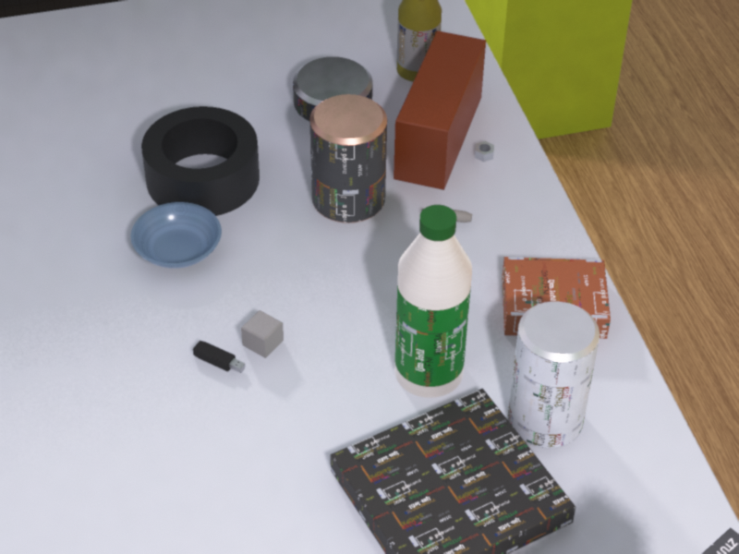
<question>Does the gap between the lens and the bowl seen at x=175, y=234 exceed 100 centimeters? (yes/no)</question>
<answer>yes</answer>
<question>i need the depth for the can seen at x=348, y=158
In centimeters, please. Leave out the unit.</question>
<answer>139</answer>
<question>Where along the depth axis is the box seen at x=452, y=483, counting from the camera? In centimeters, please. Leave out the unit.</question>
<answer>120</answer>
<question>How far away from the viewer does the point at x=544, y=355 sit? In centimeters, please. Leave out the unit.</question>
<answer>118</answer>
